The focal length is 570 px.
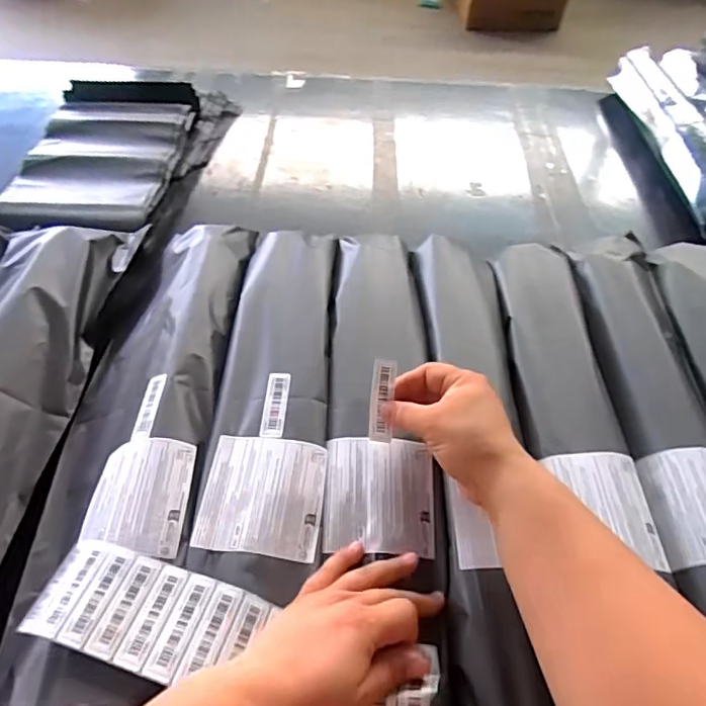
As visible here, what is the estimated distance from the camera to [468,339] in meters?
0.595

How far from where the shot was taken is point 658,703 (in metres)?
0.285

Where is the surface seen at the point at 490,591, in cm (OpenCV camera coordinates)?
(10.0, 17.4, 41.8)

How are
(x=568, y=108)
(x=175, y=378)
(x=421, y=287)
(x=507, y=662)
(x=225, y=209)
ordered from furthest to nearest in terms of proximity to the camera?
(x=568, y=108), (x=225, y=209), (x=421, y=287), (x=175, y=378), (x=507, y=662)

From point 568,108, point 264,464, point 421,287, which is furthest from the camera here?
point 568,108

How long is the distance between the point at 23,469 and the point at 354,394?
12.30 inches

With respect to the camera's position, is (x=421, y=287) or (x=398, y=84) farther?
(x=398, y=84)

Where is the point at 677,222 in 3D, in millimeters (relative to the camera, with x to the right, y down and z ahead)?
(512, -207, 901)

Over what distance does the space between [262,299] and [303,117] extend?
566mm

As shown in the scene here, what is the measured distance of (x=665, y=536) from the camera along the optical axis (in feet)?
1.576

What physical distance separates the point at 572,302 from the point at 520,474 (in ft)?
0.998

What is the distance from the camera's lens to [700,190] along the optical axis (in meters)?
0.877

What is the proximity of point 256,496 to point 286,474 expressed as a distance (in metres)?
0.030

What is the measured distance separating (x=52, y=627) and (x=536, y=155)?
38.22 inches

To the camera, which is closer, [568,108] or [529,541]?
[529,541]

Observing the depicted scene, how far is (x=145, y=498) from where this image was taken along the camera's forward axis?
465 millimetres

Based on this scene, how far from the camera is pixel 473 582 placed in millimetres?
426

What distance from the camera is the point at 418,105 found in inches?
44.01

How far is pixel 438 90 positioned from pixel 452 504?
3.166 ft

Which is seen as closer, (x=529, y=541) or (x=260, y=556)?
(x=529, y=541)

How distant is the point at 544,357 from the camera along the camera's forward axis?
0.576 meters

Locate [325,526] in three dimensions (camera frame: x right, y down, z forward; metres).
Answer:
(-0.022, 0.140, 0.461)

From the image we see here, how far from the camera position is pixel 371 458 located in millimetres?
496
